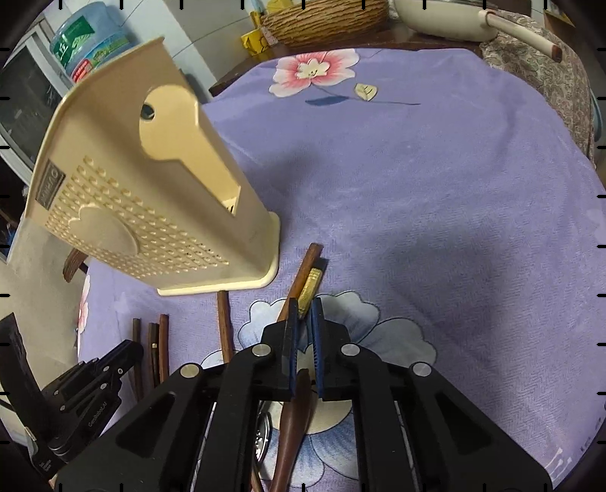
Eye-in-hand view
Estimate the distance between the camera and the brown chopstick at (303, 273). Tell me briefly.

Roughly 14.4 centimeters from the viewpoint.

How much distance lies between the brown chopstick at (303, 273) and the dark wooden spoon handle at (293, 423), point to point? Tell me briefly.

Close to 9.1 centimeters.

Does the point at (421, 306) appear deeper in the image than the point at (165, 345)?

nope

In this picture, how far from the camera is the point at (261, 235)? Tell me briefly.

Somewhere near 15.4 centimeters.

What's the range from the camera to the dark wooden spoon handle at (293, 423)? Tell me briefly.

Roughly 9.8 centimeters from the viewpoint.

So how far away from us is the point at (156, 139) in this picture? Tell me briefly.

Looks like 11.3 centimeters.

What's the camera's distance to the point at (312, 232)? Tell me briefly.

The depth is 16.5 centimeters.

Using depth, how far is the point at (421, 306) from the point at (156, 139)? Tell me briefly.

Straight line: 18.4 centimeters.

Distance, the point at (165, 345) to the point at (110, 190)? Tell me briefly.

Around 14.7 centimeters, point to point.

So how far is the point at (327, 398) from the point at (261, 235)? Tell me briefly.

11.2 centimeters or so.

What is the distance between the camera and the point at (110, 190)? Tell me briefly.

The camera is 6.9 centimeters from the point at (110, 190).

